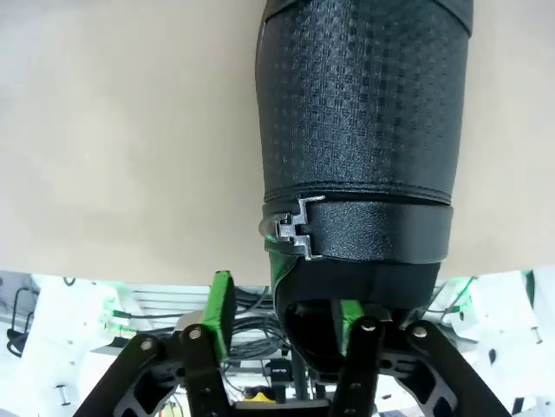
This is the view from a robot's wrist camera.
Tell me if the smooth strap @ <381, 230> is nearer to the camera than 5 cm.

No

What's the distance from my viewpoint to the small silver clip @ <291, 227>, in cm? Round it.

Depth: 12 cm.

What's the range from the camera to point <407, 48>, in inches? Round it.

The camera is 3 in from point <407, 48>.

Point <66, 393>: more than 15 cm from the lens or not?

Yes

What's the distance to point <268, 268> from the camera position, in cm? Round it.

Around 25 cm.

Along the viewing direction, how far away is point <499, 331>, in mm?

Depth: 423 mm.

